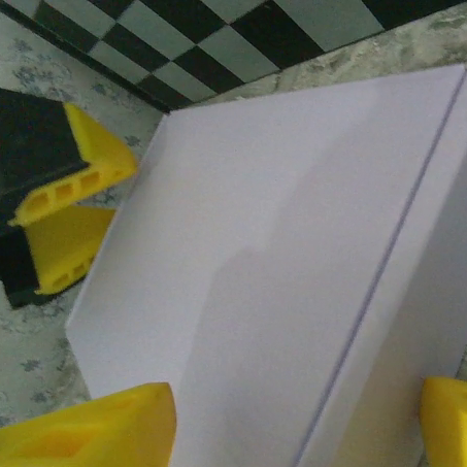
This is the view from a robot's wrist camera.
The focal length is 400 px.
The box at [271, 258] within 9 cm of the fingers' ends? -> Yes.
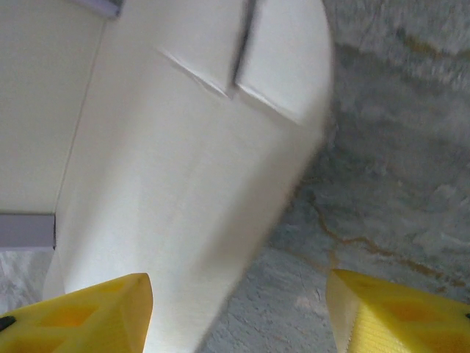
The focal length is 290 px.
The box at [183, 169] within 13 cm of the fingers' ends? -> Yes.
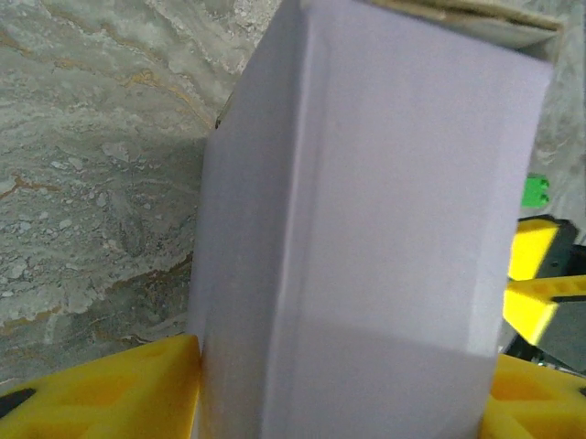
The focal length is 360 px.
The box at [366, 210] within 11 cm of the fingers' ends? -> Yes.
